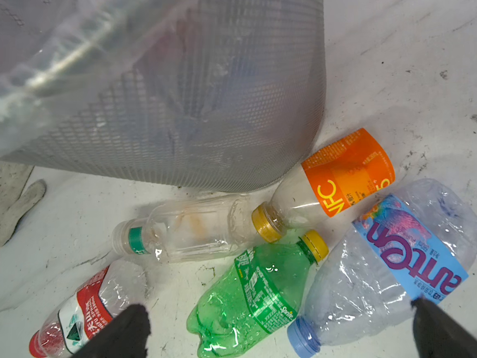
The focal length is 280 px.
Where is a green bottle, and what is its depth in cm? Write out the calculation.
Location: (249, 305)
Opposite edges: (197, 333), (327, 247)
Apparent size = √((327 − 197)² + (333 − 247)²) = 156 px
Real size ≈ 15.0 cm
Depth = focal length × real size ÷ apparent size = 280 × 15.0 ÷ 156 = 26.9 cm
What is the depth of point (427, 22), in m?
0.334
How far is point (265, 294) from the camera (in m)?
0.258
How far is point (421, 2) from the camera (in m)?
0.342
